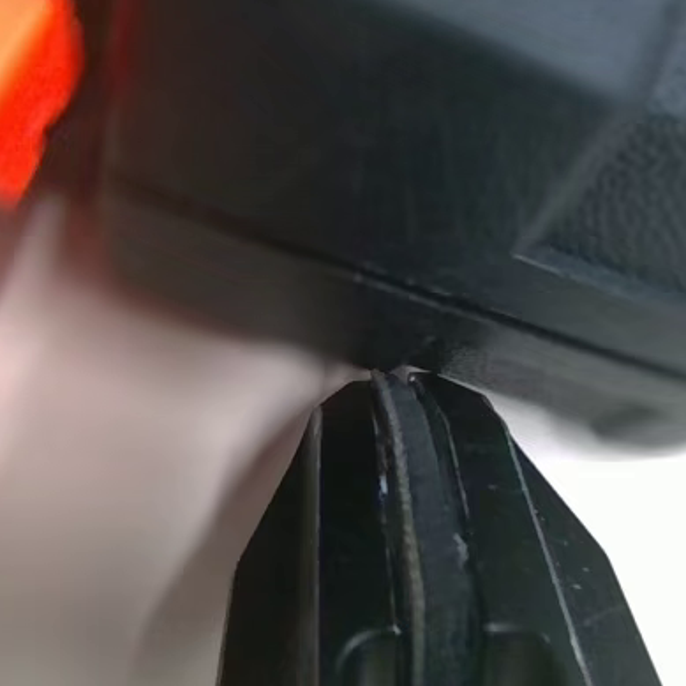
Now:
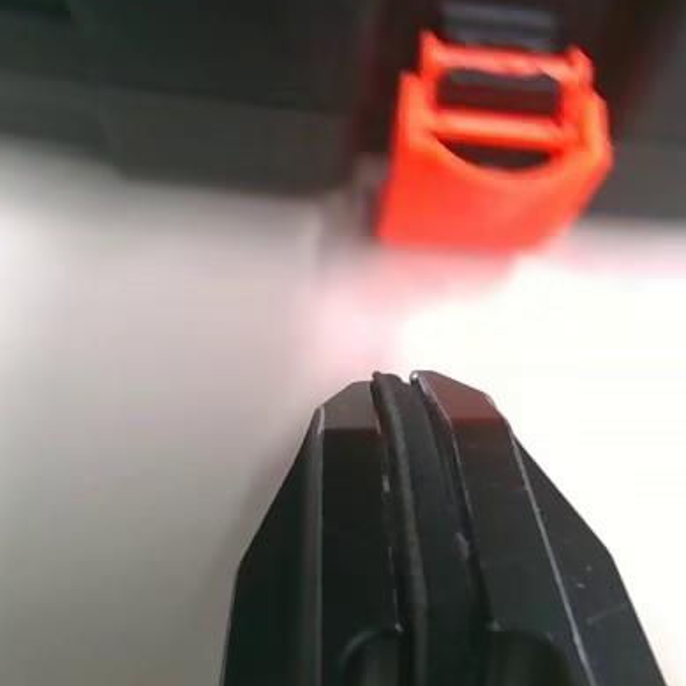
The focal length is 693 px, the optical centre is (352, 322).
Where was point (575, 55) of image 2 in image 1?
moved
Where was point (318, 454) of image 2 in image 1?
on the gripper
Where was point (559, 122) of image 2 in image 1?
moved
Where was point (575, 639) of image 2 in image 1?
on the gripper
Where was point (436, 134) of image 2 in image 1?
moved
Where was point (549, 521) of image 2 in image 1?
on the gripper
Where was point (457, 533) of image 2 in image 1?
on the gripper
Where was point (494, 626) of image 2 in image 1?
on the gripper
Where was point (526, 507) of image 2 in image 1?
on the gripper
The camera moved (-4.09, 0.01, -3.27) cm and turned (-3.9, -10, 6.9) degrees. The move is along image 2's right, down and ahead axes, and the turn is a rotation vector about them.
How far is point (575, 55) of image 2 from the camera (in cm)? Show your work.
Same point in image 1: it moved, so can't triangulate
Depth by eye ≈ 8.6 cm
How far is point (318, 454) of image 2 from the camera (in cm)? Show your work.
Same point in image 1: it moves with the camera, so can't triangulate
Depth by eye ≈ 7.0 cm
